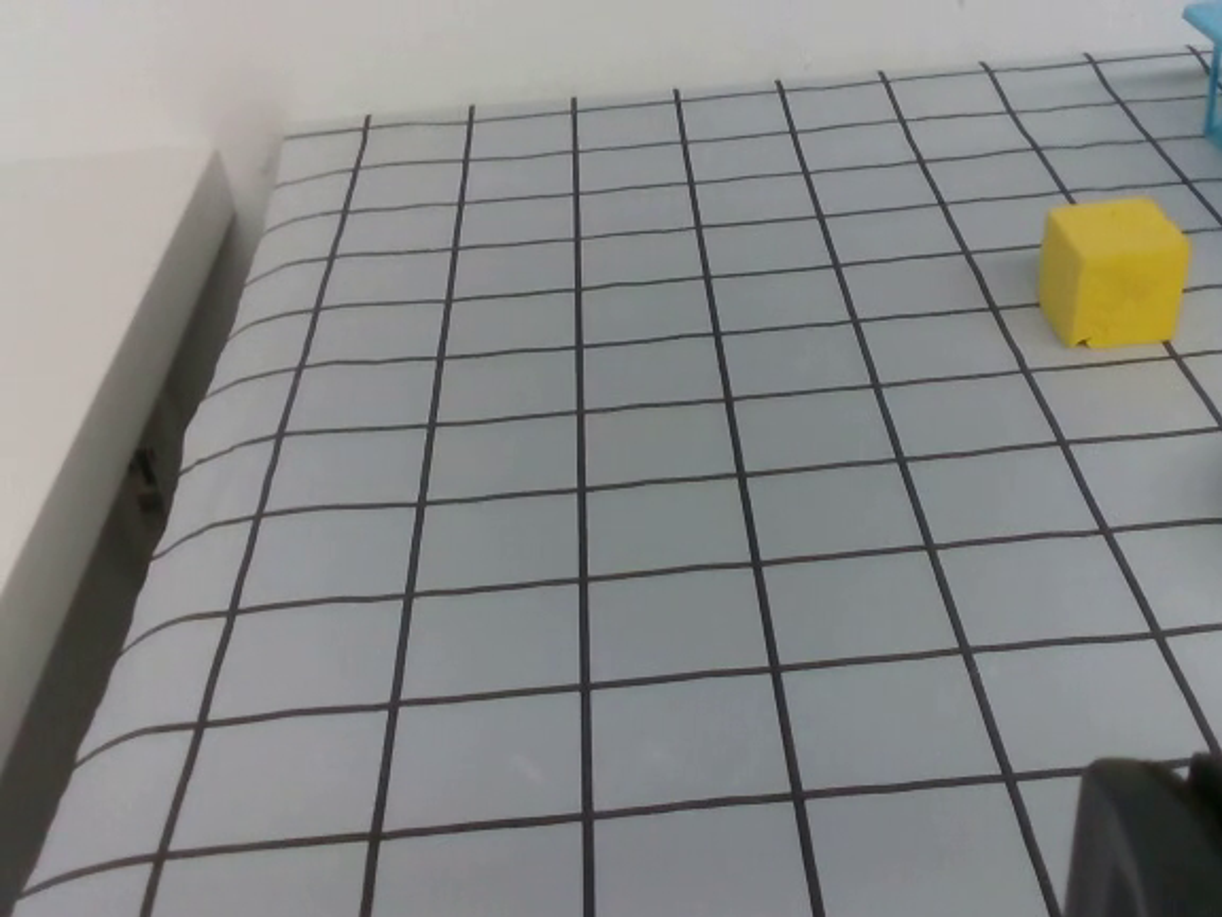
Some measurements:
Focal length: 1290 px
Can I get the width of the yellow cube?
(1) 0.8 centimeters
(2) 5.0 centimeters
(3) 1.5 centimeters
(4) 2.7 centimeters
2
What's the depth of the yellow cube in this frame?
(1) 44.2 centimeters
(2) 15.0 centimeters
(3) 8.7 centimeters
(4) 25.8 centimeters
1
